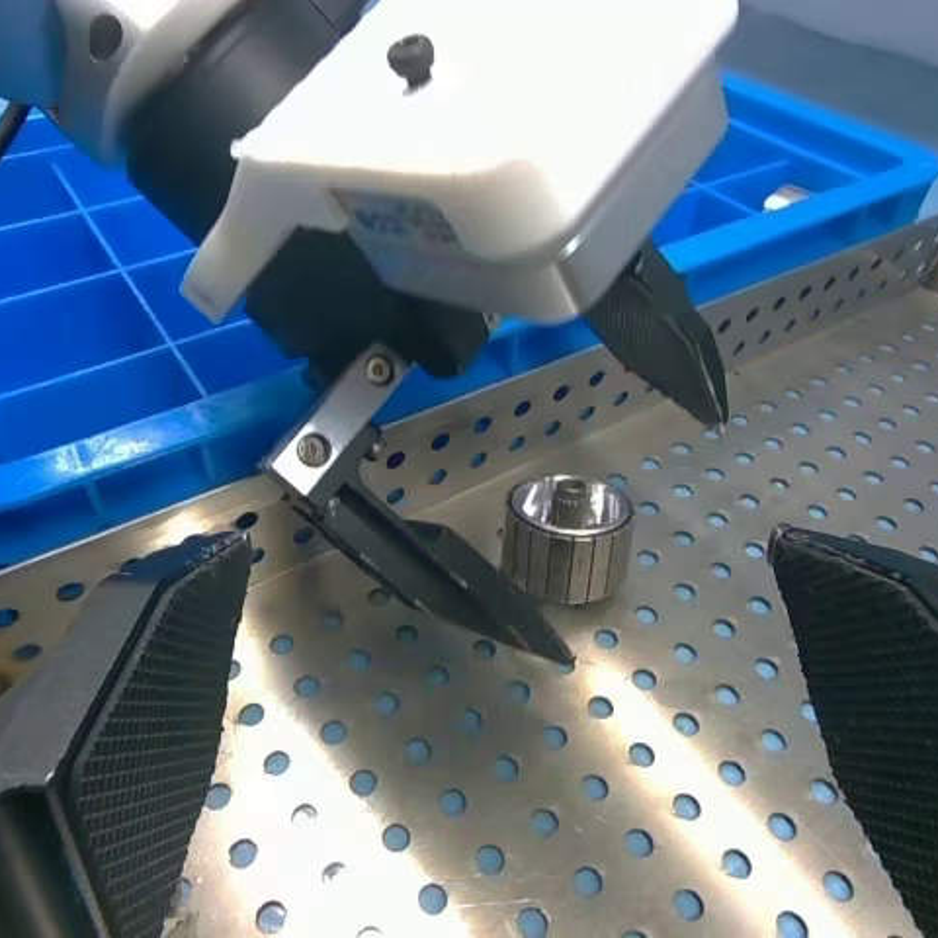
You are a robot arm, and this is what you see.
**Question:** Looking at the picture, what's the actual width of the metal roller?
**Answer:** I'd estimate 3.4 cm.

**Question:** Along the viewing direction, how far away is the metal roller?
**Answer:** Somewhere near 21.3 cm.

